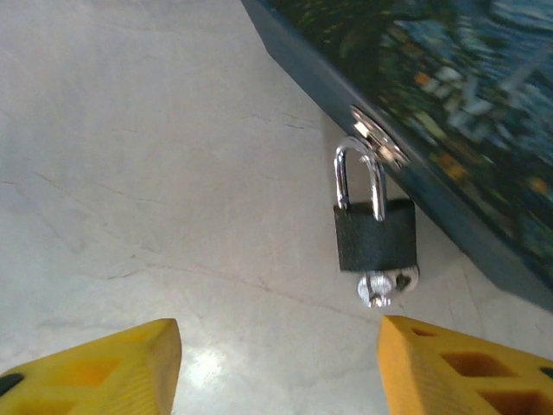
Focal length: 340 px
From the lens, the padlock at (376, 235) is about 5.2 in away.
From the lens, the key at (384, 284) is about 6.0 in away.
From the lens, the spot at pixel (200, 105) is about 7.0 in away.
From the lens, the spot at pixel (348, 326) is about 6.2 in away.
